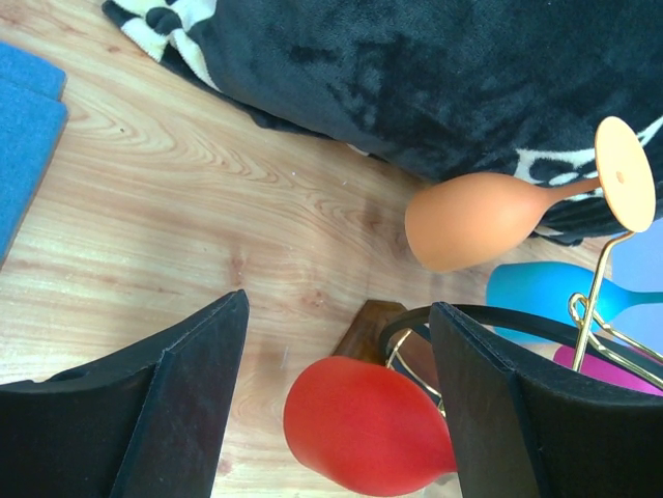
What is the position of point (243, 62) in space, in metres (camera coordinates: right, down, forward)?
(-0.075, -0.152, 0.321)

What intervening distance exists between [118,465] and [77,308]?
278 millimetres

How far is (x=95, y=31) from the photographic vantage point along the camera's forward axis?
32.6 cm

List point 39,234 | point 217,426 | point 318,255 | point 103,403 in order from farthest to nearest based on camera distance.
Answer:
point 318,255 → point 39,234 → point 217,426 → point 103,403

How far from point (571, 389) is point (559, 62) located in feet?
0.980

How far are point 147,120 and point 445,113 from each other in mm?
250

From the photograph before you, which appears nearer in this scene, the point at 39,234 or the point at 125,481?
the point at 125,481

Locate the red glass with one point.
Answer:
(368, 427)

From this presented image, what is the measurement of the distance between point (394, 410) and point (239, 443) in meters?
0.180

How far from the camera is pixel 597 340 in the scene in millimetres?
218

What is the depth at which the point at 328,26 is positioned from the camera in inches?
11.04

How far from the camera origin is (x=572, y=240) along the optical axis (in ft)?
2.182

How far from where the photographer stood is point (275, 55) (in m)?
0.307

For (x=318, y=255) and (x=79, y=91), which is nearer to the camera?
(x=79, y=91)

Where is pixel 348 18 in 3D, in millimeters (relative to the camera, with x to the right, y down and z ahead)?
(7, -160, 274)

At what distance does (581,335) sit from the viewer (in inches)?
8.21

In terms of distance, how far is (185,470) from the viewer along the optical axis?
9.5 centimetres

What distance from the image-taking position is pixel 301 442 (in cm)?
26.4
